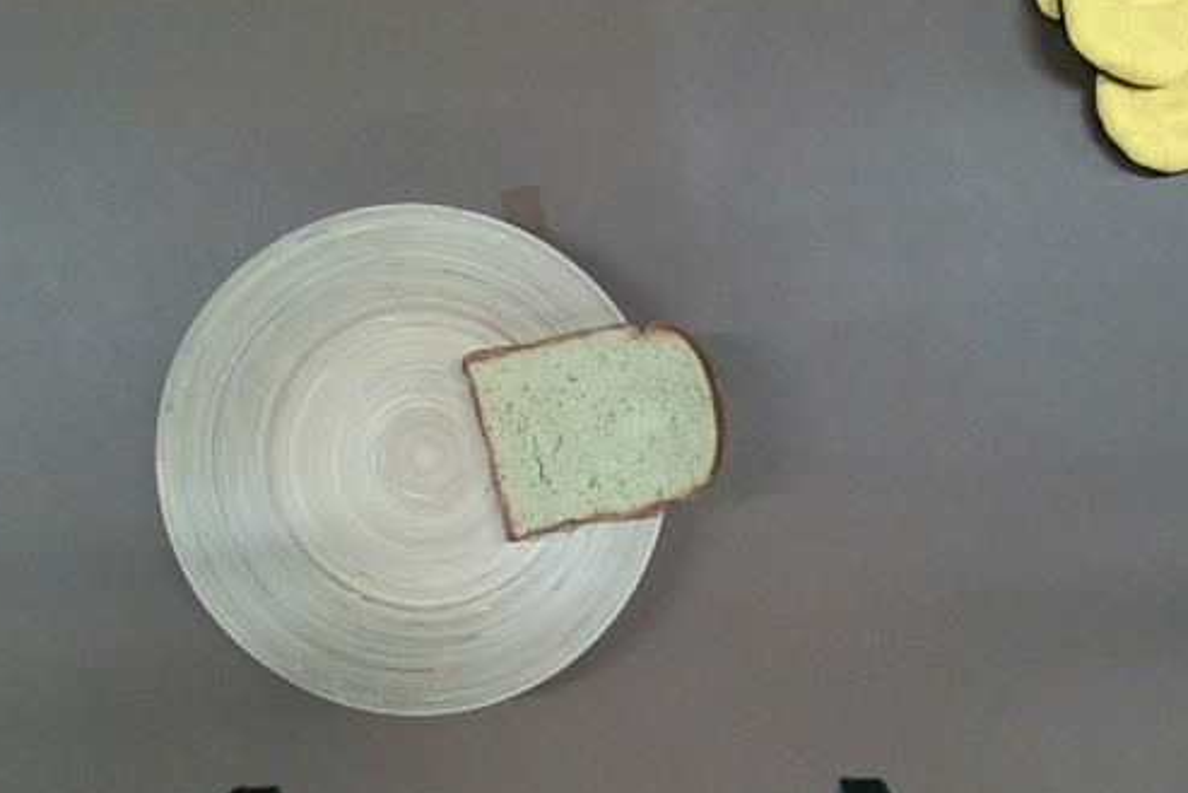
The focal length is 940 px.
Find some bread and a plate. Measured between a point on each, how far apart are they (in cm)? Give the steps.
Bread: at (598, 427), depth ≈ 53.2 cm
Plate: at (316, 509), depth ≈ 57.5 cm
Offset across the image ≈ 18.2 cm
Depth offset = 57.5 - 53.2 = 4.3 cm
Total distance = sqrt(offset across the image^2 + depth offset^2) = sqrt(18.2^2 + 4.3^2) = 18.7 cm
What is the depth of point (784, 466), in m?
0.585
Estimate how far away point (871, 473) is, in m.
0.585
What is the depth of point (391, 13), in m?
0.557
